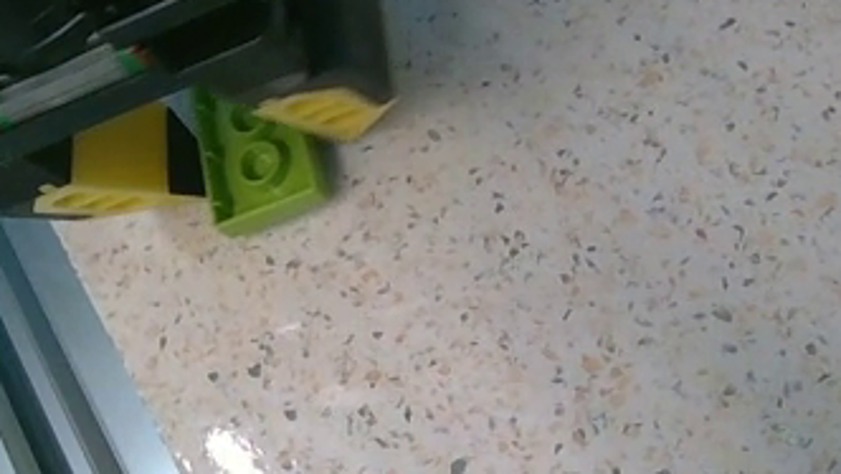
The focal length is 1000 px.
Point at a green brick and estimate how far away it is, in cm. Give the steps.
Location: (264, 166)
Edges: (202, 166), (317, 143)
Span in the image = sqrt((317 - 202)^2 + (166 - 143)^2) = 117 px
Physical span: about 3.3 cm
Distance = focal length * physical span / span in the image = 1000 * 3.3 / 117 = 28.2 cm
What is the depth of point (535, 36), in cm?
27.3
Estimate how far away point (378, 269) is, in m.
0.265
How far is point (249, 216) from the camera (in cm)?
27.0
